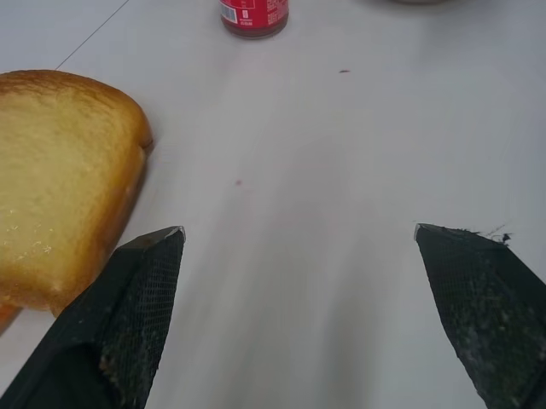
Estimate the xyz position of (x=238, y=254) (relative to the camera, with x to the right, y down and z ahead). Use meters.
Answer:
(-0.019, 0.026, 0.187)

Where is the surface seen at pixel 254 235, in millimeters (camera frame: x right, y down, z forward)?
(-11, 16, 192)

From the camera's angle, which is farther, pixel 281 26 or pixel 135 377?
pixel 281 26

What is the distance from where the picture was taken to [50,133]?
0.621ft

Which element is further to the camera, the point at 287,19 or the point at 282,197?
the point at 287,19

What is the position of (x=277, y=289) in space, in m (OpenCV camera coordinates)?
(0.002, 0.043, 0.177)

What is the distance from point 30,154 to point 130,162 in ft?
0.166

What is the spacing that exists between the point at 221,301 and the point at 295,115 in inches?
5.18

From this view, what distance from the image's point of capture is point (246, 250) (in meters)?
0.188

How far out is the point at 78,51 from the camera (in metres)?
0.286

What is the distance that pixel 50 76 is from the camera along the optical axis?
0.663 feet

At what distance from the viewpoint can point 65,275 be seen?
0.158 metres

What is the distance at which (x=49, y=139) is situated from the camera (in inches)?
7.38

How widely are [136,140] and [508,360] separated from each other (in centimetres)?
20.2

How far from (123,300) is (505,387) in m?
0.074

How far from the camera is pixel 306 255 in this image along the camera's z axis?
18.5 cm

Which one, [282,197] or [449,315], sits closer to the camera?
[449,315]

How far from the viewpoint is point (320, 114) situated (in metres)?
0.229

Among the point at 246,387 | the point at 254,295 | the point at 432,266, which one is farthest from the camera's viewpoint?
the point at 254,295

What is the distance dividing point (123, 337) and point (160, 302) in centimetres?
1.8

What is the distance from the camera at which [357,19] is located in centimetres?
27.7

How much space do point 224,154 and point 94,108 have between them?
0.083 meters

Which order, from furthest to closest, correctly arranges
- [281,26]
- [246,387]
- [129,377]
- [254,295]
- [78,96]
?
[281,26] → [78,96] → [254,295] → [246,387] → [129,377]
